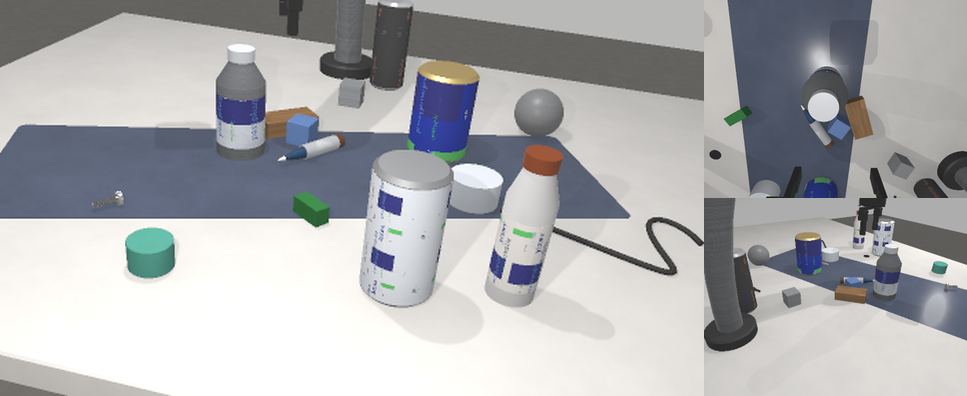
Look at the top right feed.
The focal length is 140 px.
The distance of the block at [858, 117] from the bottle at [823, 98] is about 5.4 inches.
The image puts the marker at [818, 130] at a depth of 10.5 inches.
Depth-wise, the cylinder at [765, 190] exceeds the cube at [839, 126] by 1.7 inches.
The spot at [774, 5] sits 8.7 inches from the camera.
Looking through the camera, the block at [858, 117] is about 10.2 inches away.
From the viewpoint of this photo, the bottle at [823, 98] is 5.3 inches away.
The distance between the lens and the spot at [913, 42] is 9.6 inches.
